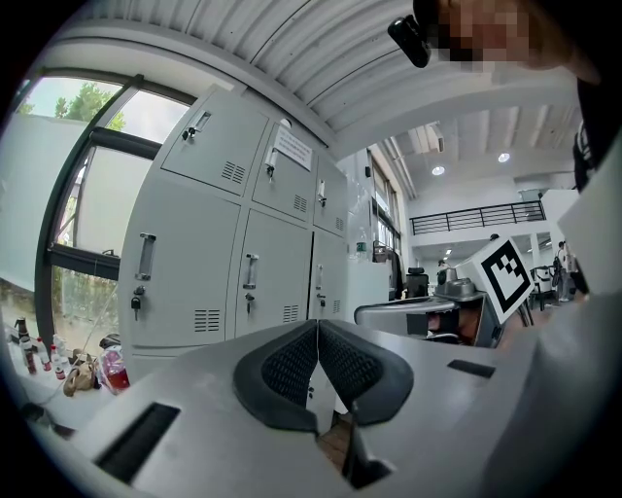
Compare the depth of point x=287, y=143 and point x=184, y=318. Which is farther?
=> Point x=287, y=143
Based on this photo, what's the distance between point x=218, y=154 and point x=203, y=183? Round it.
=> 12 centimeters
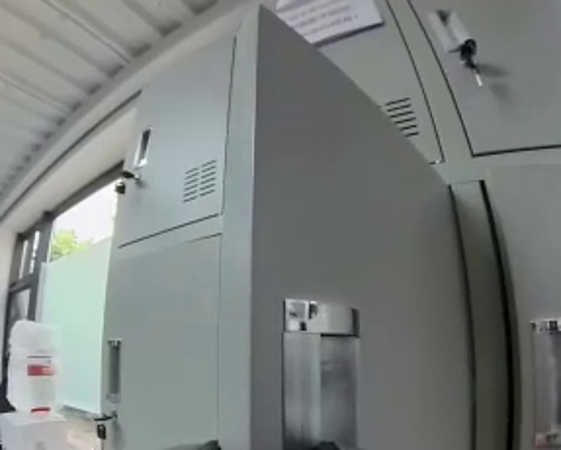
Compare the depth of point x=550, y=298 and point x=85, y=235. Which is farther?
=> Point x=85, y=235
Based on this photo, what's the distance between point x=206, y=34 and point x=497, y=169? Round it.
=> 159 centimeters
